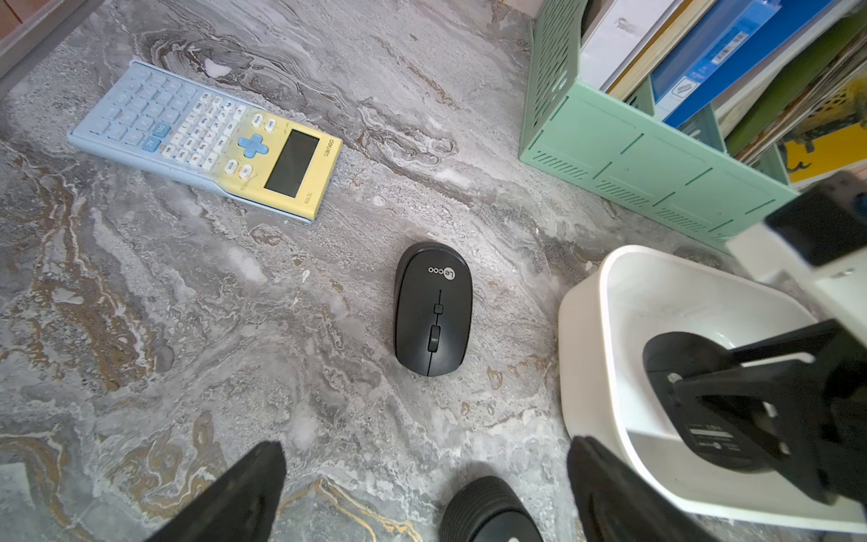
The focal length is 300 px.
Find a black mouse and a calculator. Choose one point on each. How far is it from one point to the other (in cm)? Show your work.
Black mouse: at (431, 279), depth ≈ 21.7 cm
Calculator: at (164, 125), depth ≈ 21.7 cm
Gap across the image ≈ 21.7 cm
Depth gap = 21.7 - 21.7 = 0.0 cm
Straight-line distance = √(gap across the image² + depth gap²) = √(21.7² + 0.0²) = 21.7 cm
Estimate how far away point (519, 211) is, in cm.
30.3
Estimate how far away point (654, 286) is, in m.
0.271
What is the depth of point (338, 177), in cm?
26.1
